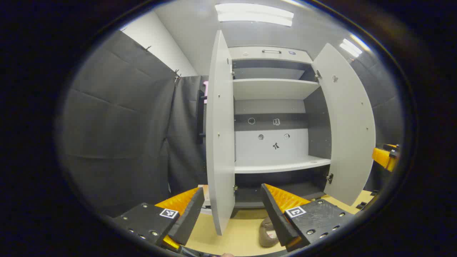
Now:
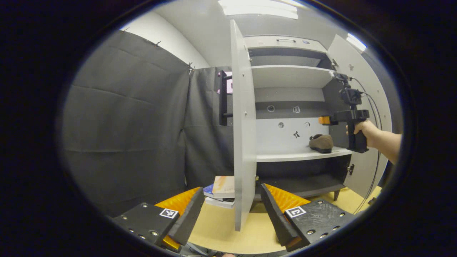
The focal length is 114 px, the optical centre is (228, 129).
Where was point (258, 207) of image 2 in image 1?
[240, 215]
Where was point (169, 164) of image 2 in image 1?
[152, 172]
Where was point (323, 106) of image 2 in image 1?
[303, 118]
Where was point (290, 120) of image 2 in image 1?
[270, 132]
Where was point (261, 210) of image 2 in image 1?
[244, 216]
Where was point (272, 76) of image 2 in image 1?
[253, 89]
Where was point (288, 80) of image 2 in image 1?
[269, 93]
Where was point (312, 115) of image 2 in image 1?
[292, 127]
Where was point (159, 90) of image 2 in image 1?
[144, 98]
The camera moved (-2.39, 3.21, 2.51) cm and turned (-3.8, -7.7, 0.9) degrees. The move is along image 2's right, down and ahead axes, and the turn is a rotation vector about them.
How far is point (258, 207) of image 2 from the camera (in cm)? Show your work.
Match in image 1: (240, 215)
Lens distortion: too large to triangulate
Depth by eye ≈ 45.3 cm
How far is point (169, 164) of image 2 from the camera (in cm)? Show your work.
Match in image 1: (152, 172)
Lens distortion: too large to triangulate
Depth by eye ≈ 80.5 cm
